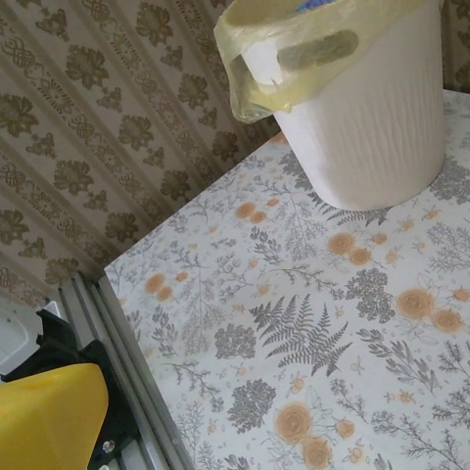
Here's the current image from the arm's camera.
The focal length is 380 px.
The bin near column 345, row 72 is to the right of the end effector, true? Yes.
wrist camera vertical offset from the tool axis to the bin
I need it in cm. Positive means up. +5.6
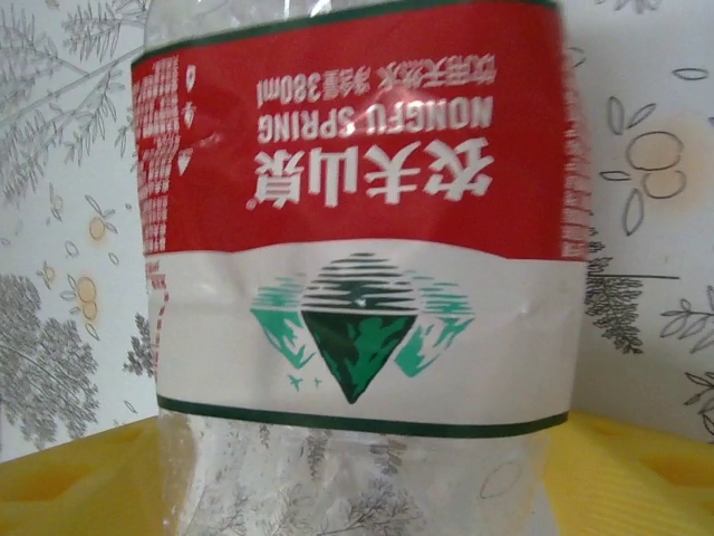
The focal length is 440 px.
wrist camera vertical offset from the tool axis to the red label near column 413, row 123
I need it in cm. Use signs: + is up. +6.4
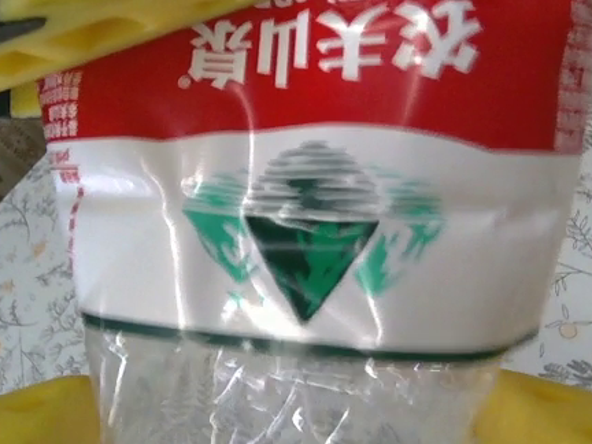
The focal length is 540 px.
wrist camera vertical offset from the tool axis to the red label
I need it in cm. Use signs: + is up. +6.5
